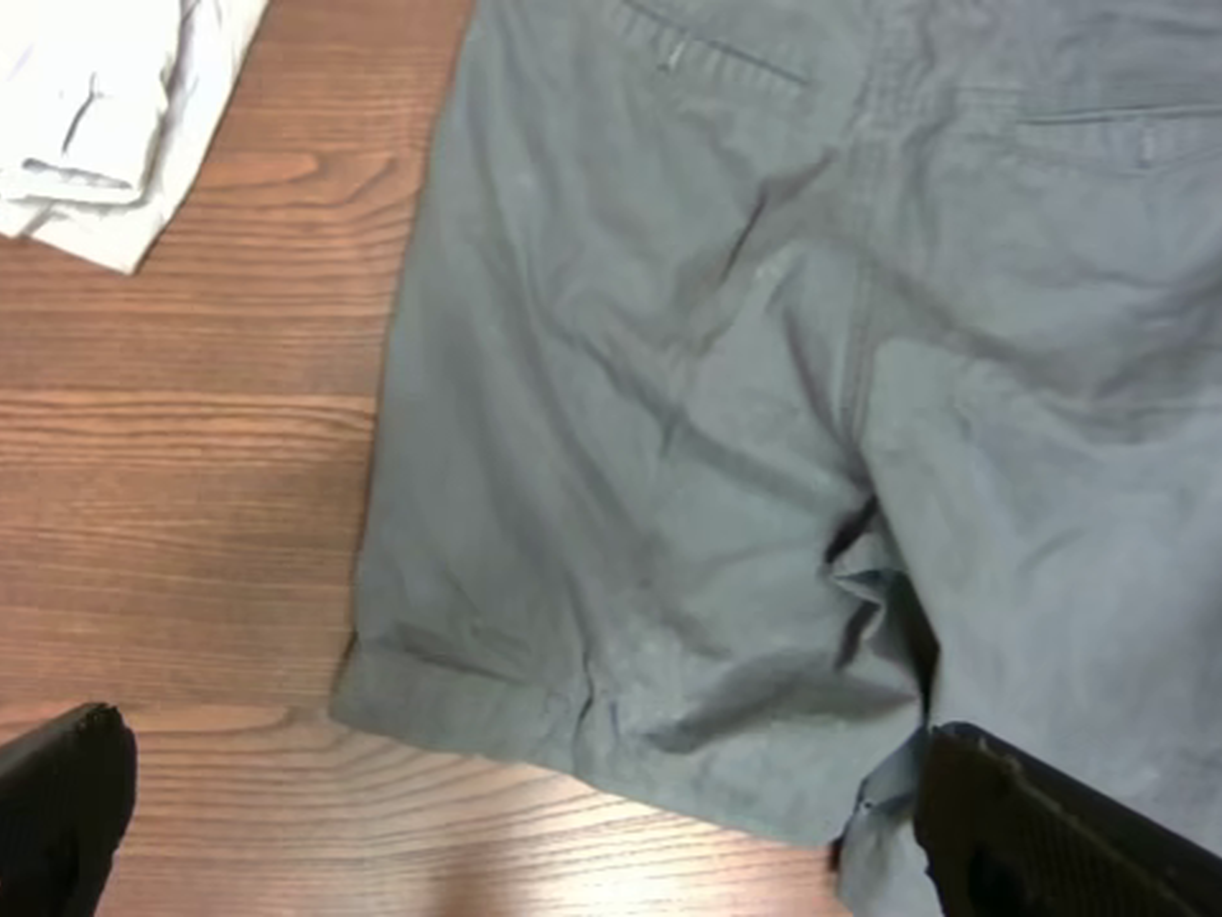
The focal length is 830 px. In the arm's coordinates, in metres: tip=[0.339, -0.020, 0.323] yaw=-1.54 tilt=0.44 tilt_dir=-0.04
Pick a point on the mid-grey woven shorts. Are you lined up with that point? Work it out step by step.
Mid-grey woven shorts: pixel (859, 459)
Where the gripper would land: (506, 517)
Error right in the image ≈ 0.175 m
Error up in the image ≈ 0.032 m
Image right, in the arm's axes = (cos(yaw), sin(yaw)) = (cos(-1.54), sin(-1.54)) = (0.031, -1.000)
Image up, in the arm's axes = (-sin(yaw), cos(yaw)) = (1.000, 0.031)
Move = error right × image right + error up × image up = 0.175 × (0.031, -1.000) + 0.032 × (1.000, 0.031) = (0.037, -0.174) m
New position = tip + move = (0.339, -0.020) + (0.037, -0.174) = (0.376, -0.194) m
Length of the move = √(0.037² + (-0.174)²) = 0.178 m
Lined up (within 0.02 m)? 0.178 ≥ 0.02, so no
